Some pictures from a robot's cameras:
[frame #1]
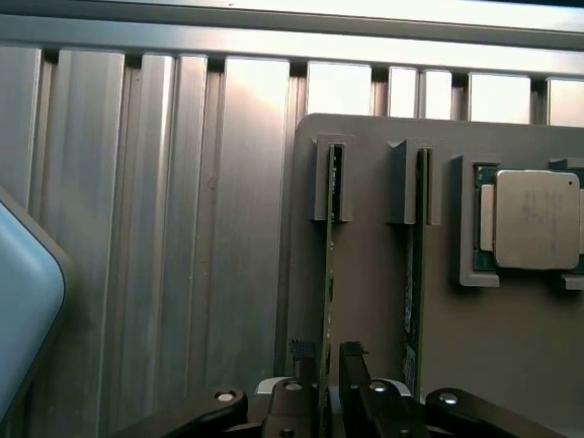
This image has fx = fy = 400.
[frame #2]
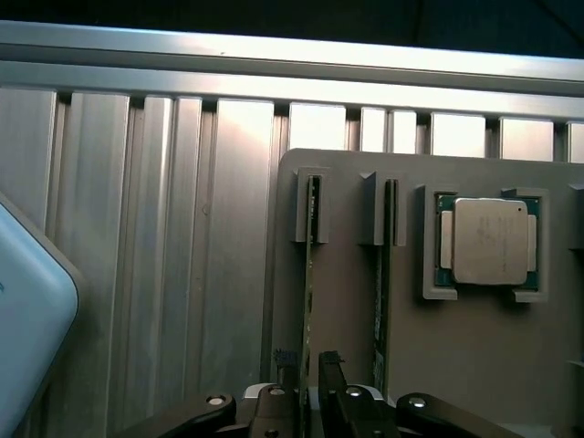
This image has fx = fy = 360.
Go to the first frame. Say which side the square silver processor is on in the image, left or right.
right
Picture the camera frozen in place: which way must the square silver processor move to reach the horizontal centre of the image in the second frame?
left
